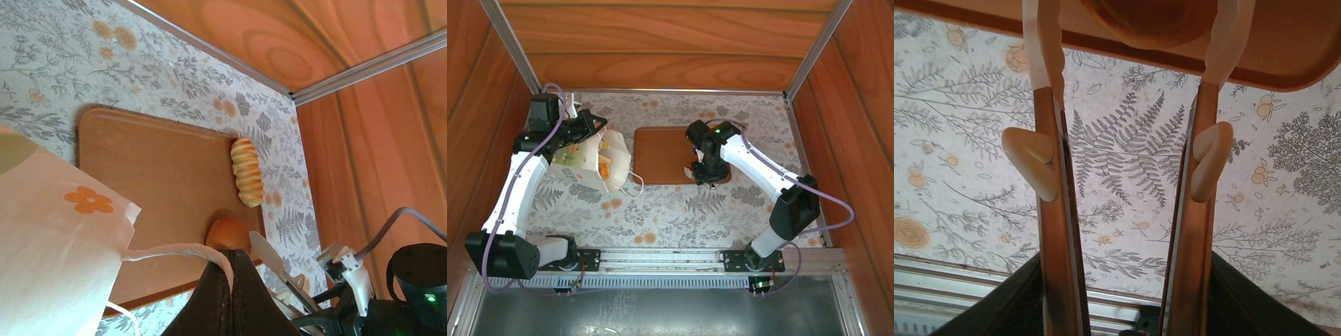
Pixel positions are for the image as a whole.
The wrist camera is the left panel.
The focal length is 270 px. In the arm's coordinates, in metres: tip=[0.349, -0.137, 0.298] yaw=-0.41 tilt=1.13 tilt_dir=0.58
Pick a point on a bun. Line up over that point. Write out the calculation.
Bun: pixel (228, 234)
Spot straight below the gripper: (14, 273)
Error right in the picture ≈ 0.288 m
Error up in the picture ≈ 0.070 m
Picture right, in the arm's axes = (cos(yaw), sin(yaw)) = (cos(-0.41), sin(-0.41)) = (0.917, -0.399)
Picture up, in the arm's axes = (-sin(yaw), cos(yaw)) = (0.399, 0.917)
Move = error right × picture right + error up × picture up = 0.288 × (0.917, -0.399) + 0.070 × (0.399, 0.917) = (0.292, -0.051) m
Goal = tip + move = (0.349, -0.137) + (0.292, -0.051) = (0.641, -0.188) m
Distance to move = √(0.292² + (-0.051)²) = 0.296 m
Lined up before moving (within 0.02 m)? 0.296 ≥ 0.02, so no
